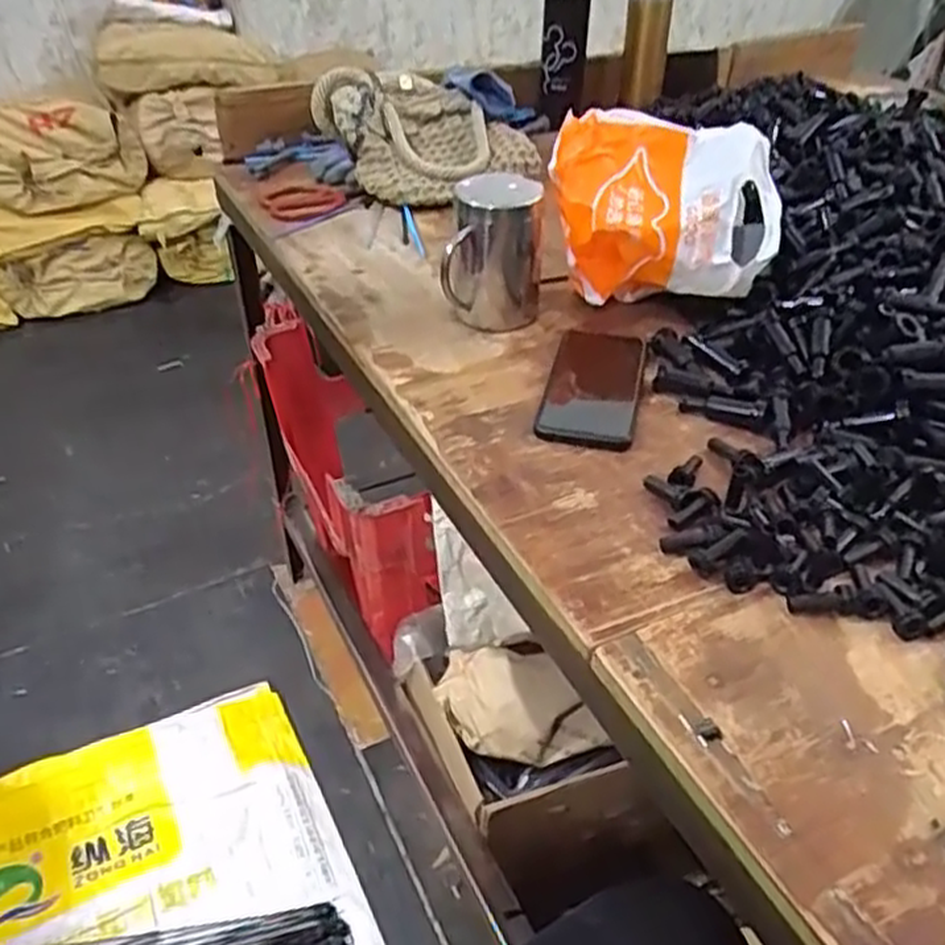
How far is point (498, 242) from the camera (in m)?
0.707
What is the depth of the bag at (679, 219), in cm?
75.3
